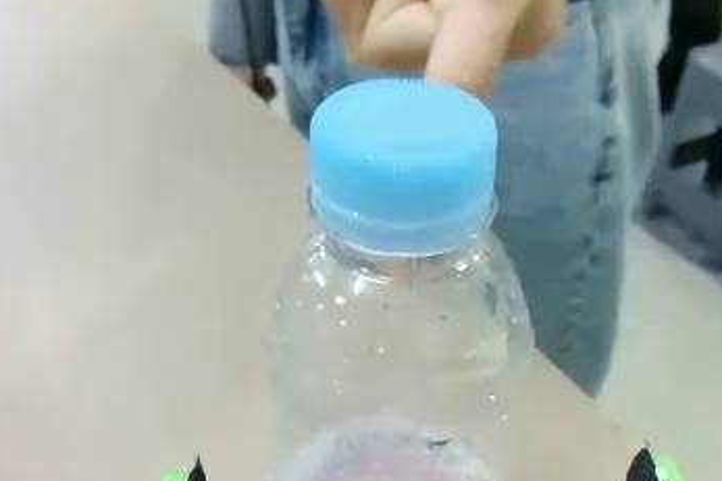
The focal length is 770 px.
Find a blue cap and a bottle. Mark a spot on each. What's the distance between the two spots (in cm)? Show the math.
Blue cap: at (404, 153), depth ≈ 11.3 cm
Bottle: at (398, 340), depth ≈ 13.2 cm
Offset in the image plane ≈ 2.9 cm
Depth offset = 13.2 - 11.3 = 1.9 cm
Straight-line distance = √(offset in the image plane² + depth offset²) = √(2.9² + 1.9²) = 3.5 cm
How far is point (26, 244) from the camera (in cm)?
40.2
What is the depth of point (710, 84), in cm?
152.1
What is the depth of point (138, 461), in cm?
28.2
